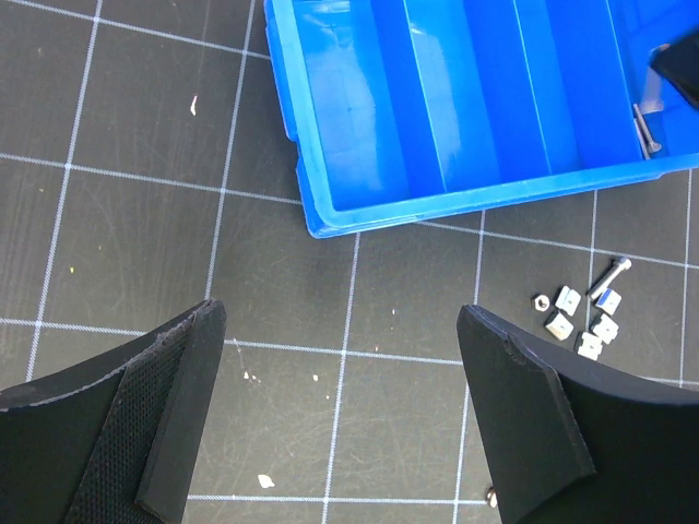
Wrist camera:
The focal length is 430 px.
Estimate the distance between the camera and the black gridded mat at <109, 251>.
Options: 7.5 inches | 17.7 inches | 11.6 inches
11.6 inches
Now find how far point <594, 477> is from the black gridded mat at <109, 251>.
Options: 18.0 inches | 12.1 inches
12.1 inches
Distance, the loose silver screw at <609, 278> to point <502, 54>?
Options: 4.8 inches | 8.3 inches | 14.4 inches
8.3 inches
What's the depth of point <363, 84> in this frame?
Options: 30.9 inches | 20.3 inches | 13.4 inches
13.4 inches
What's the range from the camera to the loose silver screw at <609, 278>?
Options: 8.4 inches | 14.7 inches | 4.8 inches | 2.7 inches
14.7 inches
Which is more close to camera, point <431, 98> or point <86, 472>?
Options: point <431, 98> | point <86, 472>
point <86, 472>
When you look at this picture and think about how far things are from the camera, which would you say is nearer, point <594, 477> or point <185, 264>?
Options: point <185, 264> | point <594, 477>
point <594, 477>
